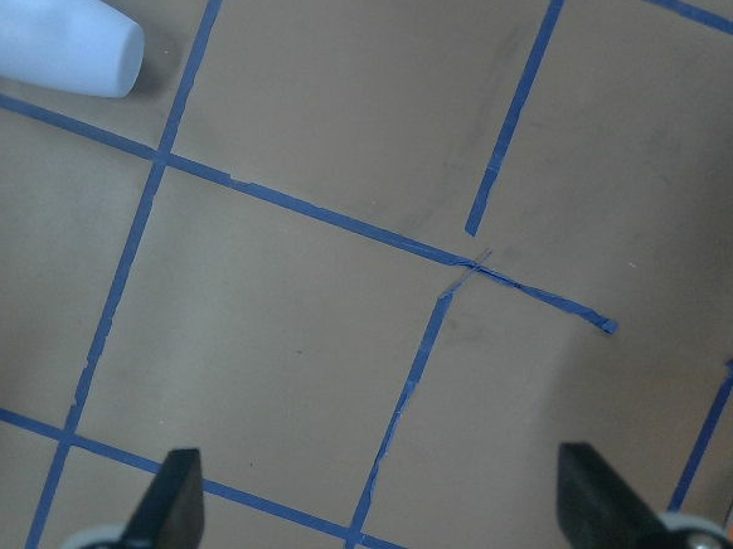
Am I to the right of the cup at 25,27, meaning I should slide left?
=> Yes
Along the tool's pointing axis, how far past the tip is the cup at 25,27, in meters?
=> Roughly 0.239 meters ahead of the tips.
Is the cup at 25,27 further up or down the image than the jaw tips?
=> In the image, the cup at 25,27 appears further up.
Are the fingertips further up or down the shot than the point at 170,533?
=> In the shot, the fingertips appear further up.
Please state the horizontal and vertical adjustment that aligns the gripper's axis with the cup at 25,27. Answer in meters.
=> Move 0.214 meters left and 0.182 meters up.
